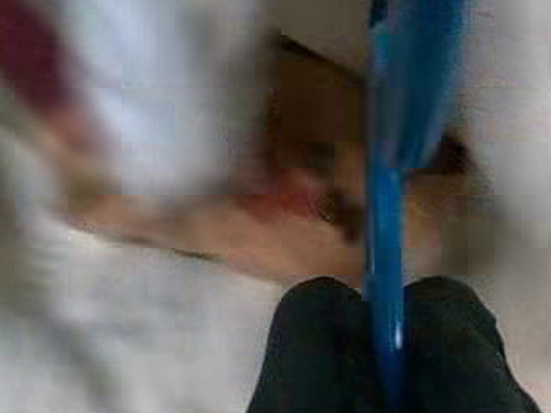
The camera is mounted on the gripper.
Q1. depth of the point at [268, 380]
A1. 6.7cm

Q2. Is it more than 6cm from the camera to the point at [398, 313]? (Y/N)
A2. Y

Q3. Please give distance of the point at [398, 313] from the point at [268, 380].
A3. 1.9cm

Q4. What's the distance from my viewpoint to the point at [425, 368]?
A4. 6.7cm

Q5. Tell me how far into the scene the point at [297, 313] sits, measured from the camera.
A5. 7.4cm

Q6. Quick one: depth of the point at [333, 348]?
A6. 7.1cm

